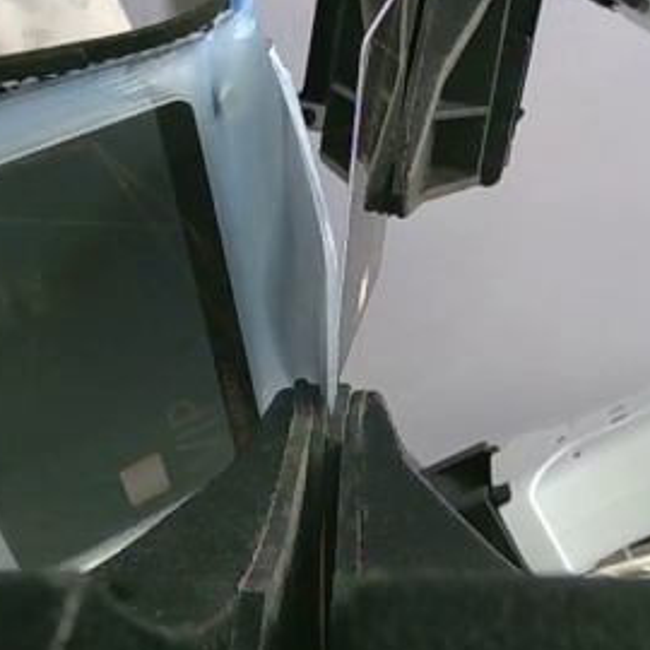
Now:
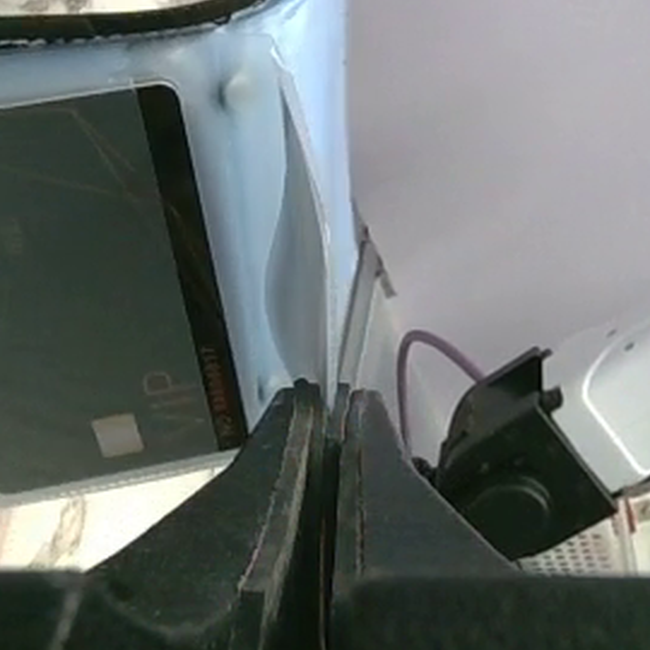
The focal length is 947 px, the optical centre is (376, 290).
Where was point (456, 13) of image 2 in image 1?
hidden
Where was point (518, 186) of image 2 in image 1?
[455, 280]
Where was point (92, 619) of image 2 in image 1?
on the gripper
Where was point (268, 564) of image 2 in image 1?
on the gripper
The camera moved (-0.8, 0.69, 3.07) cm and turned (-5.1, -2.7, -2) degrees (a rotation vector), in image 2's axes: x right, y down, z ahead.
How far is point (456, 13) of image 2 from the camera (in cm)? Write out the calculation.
Match in image 1: hidden, so can't triangulate
Depth by eye: about 63.6 cm
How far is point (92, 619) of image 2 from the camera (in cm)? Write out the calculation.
Match in image 1: it moves with the camera, so can't triangulate
Depth by eye: about 3.6 cm
